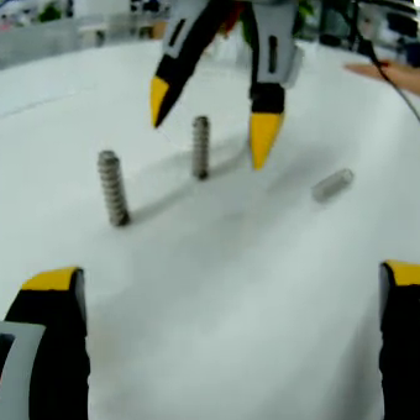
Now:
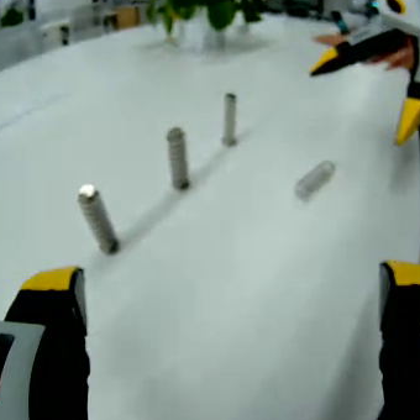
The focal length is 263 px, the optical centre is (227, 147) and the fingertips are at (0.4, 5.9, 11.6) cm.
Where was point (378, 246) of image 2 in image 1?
[390, 251]
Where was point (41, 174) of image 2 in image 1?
[61, 151]
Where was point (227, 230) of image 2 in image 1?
[241, 219]
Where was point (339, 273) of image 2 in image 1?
[348, 272]
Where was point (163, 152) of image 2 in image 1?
[187, 139]
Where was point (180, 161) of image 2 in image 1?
[203, 148]
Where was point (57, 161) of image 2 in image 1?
[79, 141]
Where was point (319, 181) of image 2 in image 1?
[337, 187]
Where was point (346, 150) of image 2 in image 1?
[366, 161]
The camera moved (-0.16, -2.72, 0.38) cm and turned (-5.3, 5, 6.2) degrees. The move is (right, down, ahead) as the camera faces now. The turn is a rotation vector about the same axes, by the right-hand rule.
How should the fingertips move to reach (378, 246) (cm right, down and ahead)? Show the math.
In image 1: (390, 251)
Lens distortion: large, but it has little effect on this depth
With the camera's turn undone = (390, 251) rotated by (5.3, -5, -6.2) degrees = (364, 204)
Shift in y = 204 − 246 = -42 px
Pixels from centre = 204 − 147 = 57 px
Depth = (focal length × move down − pixels from centre × move ahead) ÷ shift = (263 × (-2.72) − 57 × 0.38) ÷ (-42) = (-715.36 − 21.66) ÷ (-42) = -737.02 ÷ (-42) = 17.5 cm
Right of the camera ≈ 12.1 cm
Down from the camera ≈ 8.0 cm
From the fingertips = (right, down, depth) − fingertips = (12.1, 8.0, 17.5) − (0.4, 5.9, 11.6) = (11.7, 2.1, 5.9) cm
Would the fingertips close on that exact spot? no
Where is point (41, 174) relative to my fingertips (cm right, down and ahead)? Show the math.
In image 1: (61, 151)
Lens distortion: too large to triangulate
Depth ≈ 23.5 cm
Right of the camera ≈ -20.4 cm
Down from the camera ≈ 3.0 cm
From the fingertips = (right, down, depth) − fingertips = (-20.4, 3.0, 23.5) − (0.4, 5.9, 11.6) = (-20.8, -2.9, 11.9) cm
Would the fingertips close on that exact spot? no
